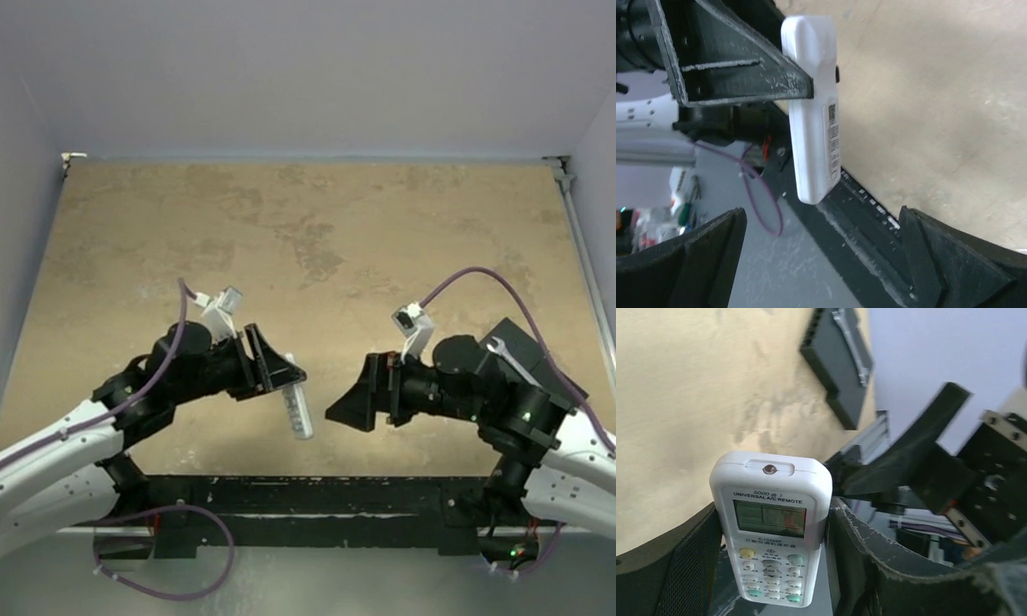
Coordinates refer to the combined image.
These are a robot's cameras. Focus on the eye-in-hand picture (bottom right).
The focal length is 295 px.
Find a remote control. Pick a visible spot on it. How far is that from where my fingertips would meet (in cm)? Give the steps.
Where the fingertips would meet: pixel (778, 502), depth ≈ 14.8 cm
Remote control: pixel (771, 527), depth ≈ 12.7 cm
Forward = object depth - fingertip depth = 12.7 - 14.8 = -2.1 cm
Right of the fingertips ≈ -0.2 cm
Down from the fingertips ≈ 0.7 cm
Distance = sqrt(forward^2 + right^2 + down^2) = sqrt((-2.1)^2 + (-0.2)^2 + 0.7^2) = 2.2 cm
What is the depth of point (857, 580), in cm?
8.8
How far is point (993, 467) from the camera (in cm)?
22.3
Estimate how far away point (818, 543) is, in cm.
13.2
